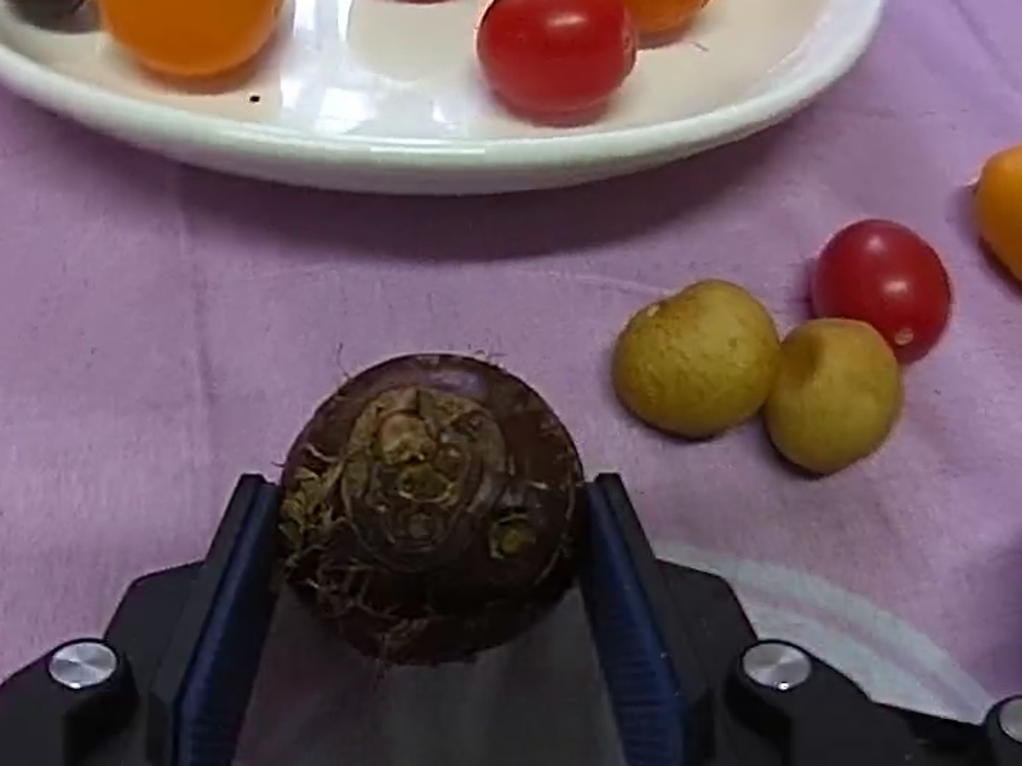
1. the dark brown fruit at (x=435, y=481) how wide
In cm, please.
Something like 4 cm.
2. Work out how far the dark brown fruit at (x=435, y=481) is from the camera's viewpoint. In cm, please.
Depth: 11 cm.
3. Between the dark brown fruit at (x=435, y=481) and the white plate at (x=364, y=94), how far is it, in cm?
Best guess: 10 cm.
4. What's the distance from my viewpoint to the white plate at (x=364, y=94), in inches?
It's roughly 7 in from the lens.
